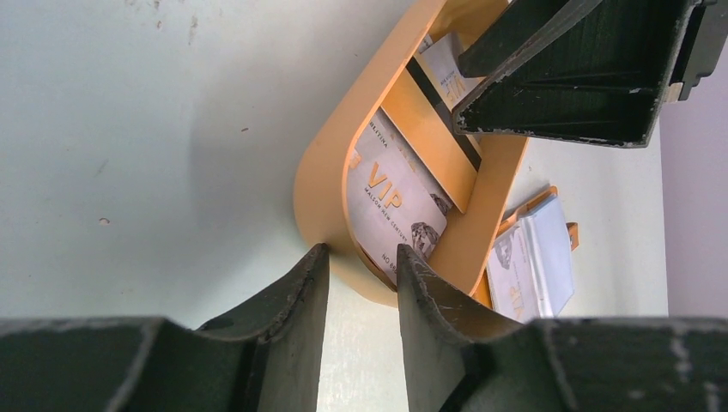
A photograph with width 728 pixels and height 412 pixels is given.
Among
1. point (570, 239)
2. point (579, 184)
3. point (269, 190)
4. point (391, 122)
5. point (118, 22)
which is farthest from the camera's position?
point (579, 184)

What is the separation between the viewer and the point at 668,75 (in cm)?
13.7

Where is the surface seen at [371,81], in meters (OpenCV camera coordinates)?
(0.002, -0.055, 0.162)

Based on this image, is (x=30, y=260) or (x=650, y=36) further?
(x=650, y=36)

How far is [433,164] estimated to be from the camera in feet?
0.67

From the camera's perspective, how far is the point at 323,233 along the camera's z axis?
0.15 meters

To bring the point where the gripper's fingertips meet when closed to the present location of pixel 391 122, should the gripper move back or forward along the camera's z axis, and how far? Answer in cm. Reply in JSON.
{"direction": "forward", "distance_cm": 3.9}

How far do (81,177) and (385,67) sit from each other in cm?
12.3

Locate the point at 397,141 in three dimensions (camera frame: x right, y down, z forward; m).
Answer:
(0.017, -0.034, 0.191)

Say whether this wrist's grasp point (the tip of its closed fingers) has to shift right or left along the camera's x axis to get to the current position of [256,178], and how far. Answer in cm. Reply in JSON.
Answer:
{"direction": "left", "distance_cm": 4.5}

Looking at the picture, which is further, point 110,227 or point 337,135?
point 337,135

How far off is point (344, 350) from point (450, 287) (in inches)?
4.08

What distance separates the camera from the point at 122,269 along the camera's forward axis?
123mm

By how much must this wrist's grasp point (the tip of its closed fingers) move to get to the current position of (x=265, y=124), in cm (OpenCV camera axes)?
(-4.2, -5.4, 1.1)

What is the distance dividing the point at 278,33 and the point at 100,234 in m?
0.11

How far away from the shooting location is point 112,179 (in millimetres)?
123

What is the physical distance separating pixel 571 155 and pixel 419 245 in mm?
274

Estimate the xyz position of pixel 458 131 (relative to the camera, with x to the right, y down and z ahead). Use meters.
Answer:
(0.046, -0.038, 0.184)

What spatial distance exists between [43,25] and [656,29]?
209mm

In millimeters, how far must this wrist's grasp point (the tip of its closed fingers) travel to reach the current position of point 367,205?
33

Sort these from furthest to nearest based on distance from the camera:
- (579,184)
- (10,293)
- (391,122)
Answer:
(579,184) → (391,122) → (10,293)

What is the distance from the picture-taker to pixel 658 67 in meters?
0.14

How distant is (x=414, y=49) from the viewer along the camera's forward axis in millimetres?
163

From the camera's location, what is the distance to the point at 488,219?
203 millimetres

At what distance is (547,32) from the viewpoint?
0.14 m

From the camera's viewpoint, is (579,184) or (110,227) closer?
(110,227)

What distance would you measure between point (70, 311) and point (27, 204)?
3.5cm
